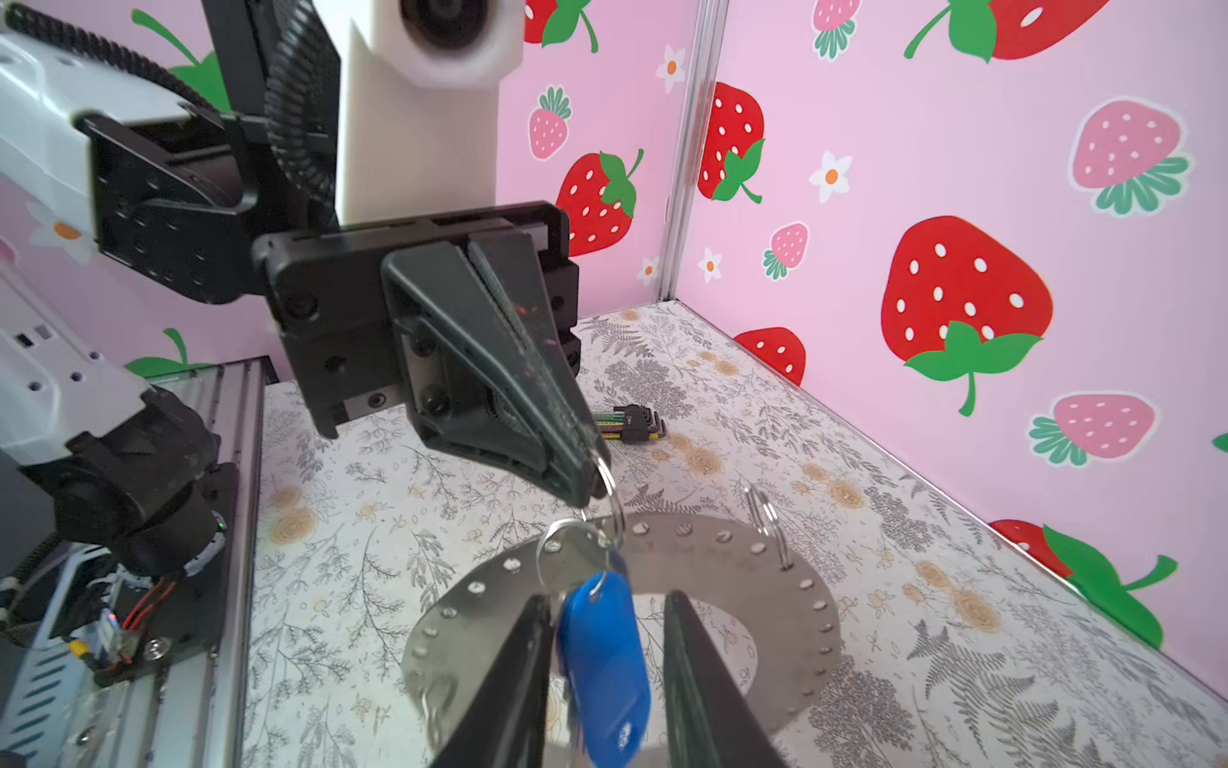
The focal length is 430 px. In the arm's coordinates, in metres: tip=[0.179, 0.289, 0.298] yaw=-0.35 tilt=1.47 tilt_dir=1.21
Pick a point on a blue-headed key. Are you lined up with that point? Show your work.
Blue-headed key: at (605, 651)
Going straight down, the gripper lands at: (602, 621)
Offset right in the picture ~ 0.001 m
Offset up in the picture ~ -0.004 m
Picture right, in the arm's axes = (cos(yaw), sin(yaw)) = (cos(-0.35), sin(-0.35)) = (0.939, -0.343)
Picture up, in the arm's axes = (-sin(yaw), cos(yaw)) = (0.343, 0.939)
Move = offset right * picture right + offset up * picture up = 0.001 * (0.939, -0.343) + (-0.004) * (0.343, 0.939) = (0.000, -0.004) m
Goal = tip + move = (0.179, 0.289) + (0.000, -0.004) = (0.179, 0.285) m
Length of the move = sqrt(0.000**2 + (-0.004)**2) = 0.004 m
Lined up (within 0.02 m)? 0.004 < 0.02, so yes
